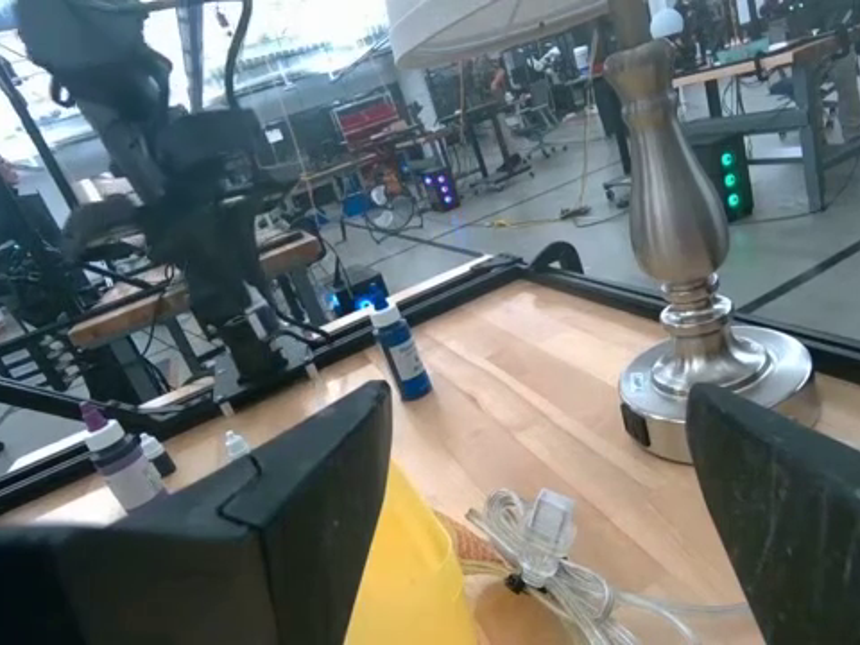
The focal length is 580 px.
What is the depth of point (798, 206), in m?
3.06
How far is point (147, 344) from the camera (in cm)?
176.9
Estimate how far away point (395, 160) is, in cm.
430.5
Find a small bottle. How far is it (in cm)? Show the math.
Pixel: (393, 330)
Opposite edges: (381, 309), (421, 397)
Apparent size = sqrt((421 - 381)^2 + (397 - 309)^2) = 97 px
True size ≈ 9.7 cm
Depth = focal length * true size / apparent size = 580 * 9.7 / 97 = 58.0 cm
